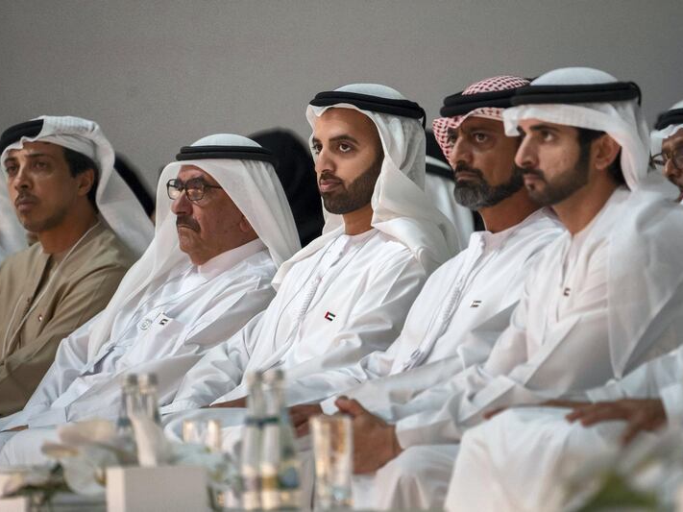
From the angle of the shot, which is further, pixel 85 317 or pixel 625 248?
pixel 85 317

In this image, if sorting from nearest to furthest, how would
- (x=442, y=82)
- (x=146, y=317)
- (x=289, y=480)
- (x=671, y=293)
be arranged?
(x=289, y=480)
(x=671, y=293)
(x=146, y=317)
(x=442, y=82)

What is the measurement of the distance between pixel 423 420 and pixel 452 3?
7324 mm

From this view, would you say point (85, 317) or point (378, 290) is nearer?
point (378, 290)

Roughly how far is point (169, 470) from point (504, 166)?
329 cm

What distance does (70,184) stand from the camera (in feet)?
43.1

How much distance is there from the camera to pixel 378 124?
10.4m

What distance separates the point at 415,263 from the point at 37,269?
360 centimetres

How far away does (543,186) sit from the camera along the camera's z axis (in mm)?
7903

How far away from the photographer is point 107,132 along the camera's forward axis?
1703 centimetres

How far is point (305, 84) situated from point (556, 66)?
2333 mm

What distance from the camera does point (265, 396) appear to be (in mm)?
5721

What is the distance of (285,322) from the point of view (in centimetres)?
1048

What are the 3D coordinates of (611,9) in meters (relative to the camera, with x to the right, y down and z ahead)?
(1.37, -1.26, 13.78)

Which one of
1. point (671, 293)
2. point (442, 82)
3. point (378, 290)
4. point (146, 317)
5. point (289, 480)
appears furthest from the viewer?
point (442, 82)

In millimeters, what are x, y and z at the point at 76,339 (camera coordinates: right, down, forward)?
(-1182, 373, 12099)

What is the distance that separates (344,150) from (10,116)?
711 centimetres

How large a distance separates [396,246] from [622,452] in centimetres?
571

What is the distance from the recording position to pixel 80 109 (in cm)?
1708

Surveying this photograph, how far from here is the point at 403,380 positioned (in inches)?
333

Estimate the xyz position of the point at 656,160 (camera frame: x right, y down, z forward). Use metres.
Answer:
(1.36, -0.41, 11.70)

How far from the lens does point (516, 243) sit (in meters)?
9.07

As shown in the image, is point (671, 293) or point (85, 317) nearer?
point (671, 293)
